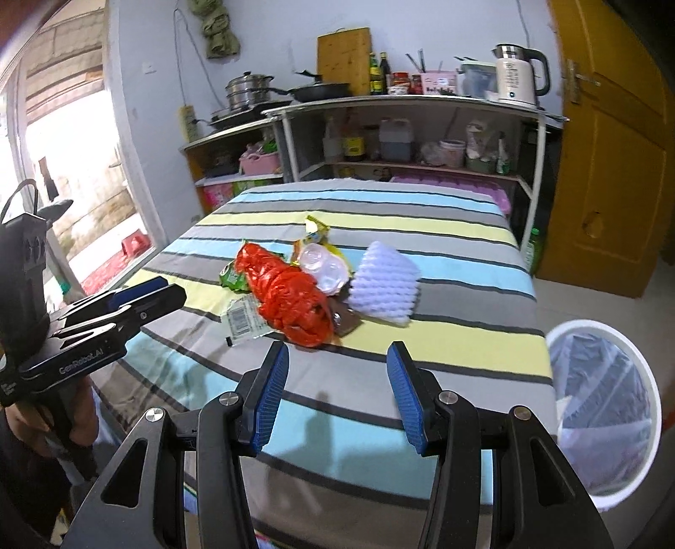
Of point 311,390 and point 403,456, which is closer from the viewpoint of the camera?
point 403,456

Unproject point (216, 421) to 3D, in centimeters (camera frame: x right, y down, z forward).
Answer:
(-3.5, 4.1, 6.4)

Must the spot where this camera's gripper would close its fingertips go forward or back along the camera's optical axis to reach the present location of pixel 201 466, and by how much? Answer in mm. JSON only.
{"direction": "back", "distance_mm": 83}

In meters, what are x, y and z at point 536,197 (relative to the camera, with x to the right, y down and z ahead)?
(0.722, -0.314, 0.690)

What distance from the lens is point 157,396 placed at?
0.179 metres

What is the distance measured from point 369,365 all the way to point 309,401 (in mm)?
54

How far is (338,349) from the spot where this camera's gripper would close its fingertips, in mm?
82

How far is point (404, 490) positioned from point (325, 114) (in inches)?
55.99

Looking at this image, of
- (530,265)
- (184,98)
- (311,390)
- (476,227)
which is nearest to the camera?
(311,390)

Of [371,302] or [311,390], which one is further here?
[371,302]

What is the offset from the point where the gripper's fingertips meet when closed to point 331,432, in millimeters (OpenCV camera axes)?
(-4, 62, 24)

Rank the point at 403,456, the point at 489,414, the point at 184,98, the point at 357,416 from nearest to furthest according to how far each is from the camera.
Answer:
the point at 489,414 < the point at 403,456 < the point at 357,416 < the point at 184,98

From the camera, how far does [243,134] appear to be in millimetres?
1169

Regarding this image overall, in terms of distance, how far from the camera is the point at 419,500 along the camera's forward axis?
10.7cm

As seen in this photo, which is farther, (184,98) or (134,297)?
(184,98)

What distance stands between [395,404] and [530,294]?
191mm

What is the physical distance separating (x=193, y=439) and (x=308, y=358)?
14.5 cm

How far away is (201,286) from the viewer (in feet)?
1.003

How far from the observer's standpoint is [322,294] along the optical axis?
20.4 centimetres

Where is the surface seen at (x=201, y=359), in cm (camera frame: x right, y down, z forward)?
(-12.6, 7.0, 21.3)

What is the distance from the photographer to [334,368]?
19.5 centimetres

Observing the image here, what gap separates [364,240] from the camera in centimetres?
33.9

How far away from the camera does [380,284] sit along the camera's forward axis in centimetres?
21.4

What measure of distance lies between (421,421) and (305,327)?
0.134 metres

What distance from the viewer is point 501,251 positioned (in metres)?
0.283

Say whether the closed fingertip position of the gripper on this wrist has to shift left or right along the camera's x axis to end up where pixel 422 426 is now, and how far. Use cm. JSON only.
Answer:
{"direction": "right", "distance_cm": 2.5}

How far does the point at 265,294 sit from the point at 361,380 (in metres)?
0.103
